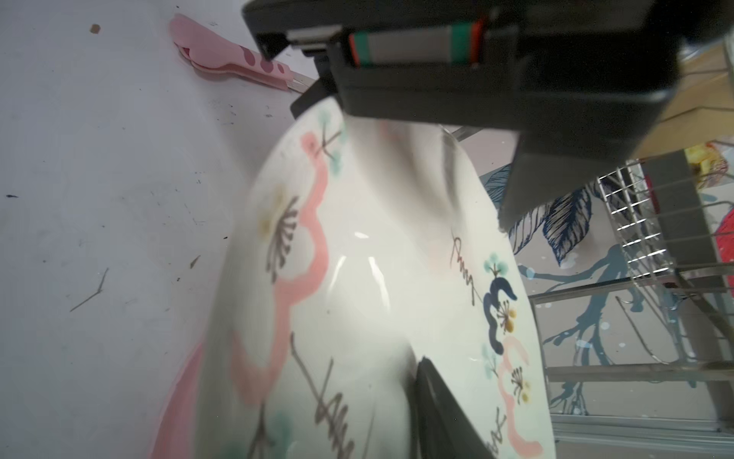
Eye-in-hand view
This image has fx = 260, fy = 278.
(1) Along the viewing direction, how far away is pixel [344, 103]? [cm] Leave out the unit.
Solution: 6.8
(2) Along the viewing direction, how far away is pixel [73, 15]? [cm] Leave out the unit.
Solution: 17.7
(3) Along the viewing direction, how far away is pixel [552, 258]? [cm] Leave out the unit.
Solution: 59.3
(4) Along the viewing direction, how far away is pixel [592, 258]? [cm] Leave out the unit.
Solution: 55.8
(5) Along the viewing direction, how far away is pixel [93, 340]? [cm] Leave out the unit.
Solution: 13.9
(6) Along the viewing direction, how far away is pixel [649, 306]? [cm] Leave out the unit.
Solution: 54.0
